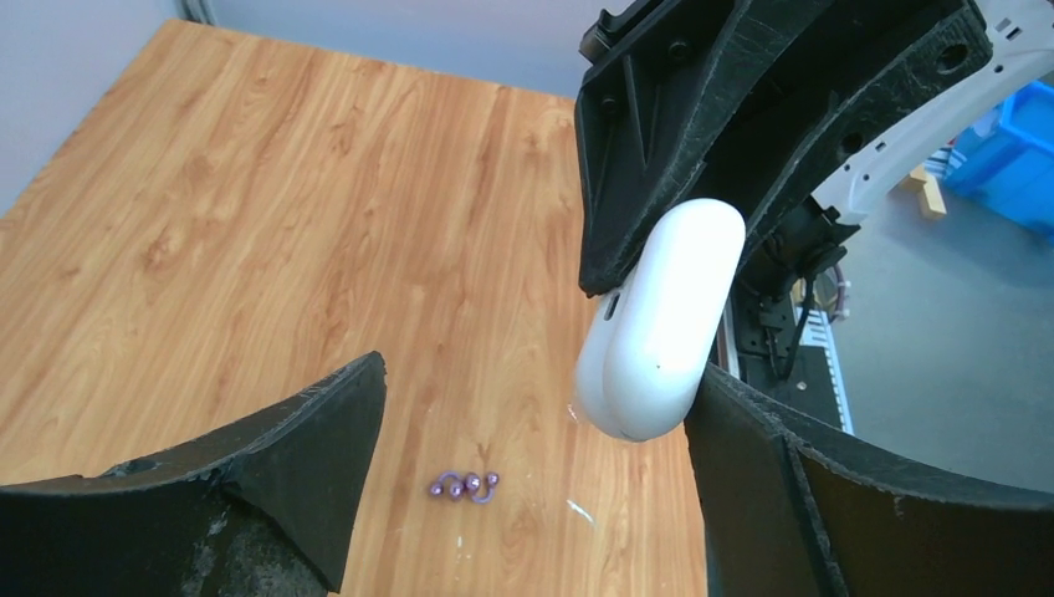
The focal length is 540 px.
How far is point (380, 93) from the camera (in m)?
0.696
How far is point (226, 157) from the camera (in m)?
0.602
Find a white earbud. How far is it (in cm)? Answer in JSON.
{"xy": [649, 341], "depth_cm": 12.3}
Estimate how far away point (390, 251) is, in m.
0.572
